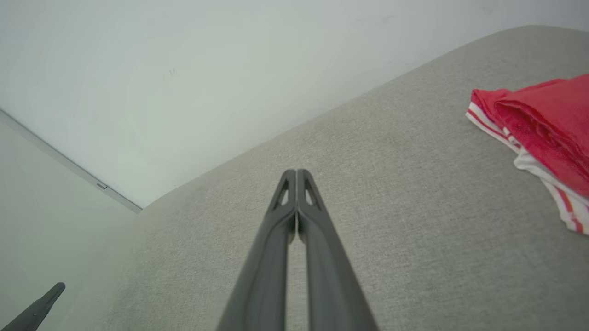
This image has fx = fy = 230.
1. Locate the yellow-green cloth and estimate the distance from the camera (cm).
not in the image
2. Which one is farther, camera-wise: the point at (239, 119) or the garment?
the point at (239, 119)
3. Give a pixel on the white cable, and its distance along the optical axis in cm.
not in the image
